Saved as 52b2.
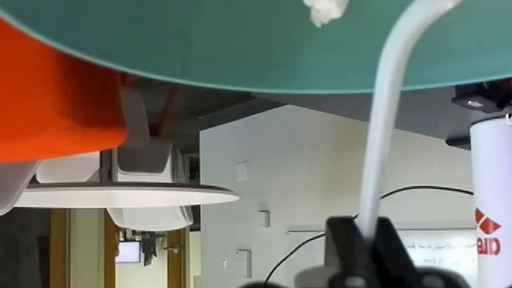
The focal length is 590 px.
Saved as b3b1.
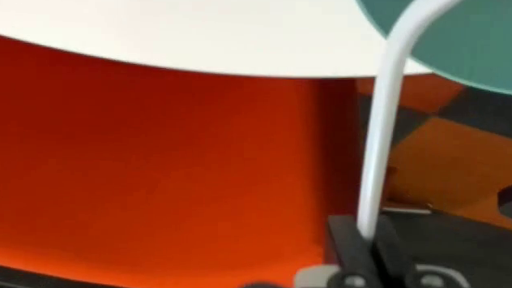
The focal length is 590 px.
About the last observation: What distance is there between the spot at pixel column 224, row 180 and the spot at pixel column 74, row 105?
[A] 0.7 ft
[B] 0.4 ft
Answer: [A]
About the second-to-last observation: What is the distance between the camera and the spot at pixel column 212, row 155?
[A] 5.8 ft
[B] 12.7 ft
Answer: [B]
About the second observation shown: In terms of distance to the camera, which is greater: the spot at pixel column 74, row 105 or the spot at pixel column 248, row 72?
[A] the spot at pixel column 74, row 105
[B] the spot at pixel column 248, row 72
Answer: [A]
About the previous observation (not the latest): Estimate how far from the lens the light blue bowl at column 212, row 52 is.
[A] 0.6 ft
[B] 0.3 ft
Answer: [A]
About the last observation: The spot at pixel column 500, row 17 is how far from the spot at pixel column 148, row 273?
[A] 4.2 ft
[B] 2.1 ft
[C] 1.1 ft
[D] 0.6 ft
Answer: [B]
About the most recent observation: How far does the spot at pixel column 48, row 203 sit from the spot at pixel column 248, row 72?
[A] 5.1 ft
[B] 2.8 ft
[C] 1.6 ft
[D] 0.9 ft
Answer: [C]
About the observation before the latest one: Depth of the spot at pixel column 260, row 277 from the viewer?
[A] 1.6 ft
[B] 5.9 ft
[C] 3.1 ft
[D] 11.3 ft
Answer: [D]
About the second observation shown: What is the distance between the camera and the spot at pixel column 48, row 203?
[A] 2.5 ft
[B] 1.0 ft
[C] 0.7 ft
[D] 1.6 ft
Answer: [A]
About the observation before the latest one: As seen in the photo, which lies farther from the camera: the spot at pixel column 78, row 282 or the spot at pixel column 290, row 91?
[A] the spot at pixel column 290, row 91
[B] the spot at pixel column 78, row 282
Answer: [B]
